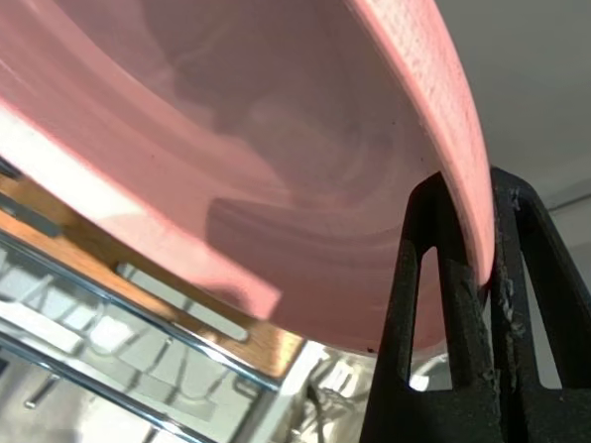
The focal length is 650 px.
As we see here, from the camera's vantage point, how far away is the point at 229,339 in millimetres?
397

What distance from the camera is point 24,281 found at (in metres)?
0.42

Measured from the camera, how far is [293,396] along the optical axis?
0.40 m

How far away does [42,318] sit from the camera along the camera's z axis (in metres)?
0.42

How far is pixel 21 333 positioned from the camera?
0.42 metres

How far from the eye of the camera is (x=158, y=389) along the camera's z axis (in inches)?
15.87

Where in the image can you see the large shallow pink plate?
[141, 55]

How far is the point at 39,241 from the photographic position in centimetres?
40.8
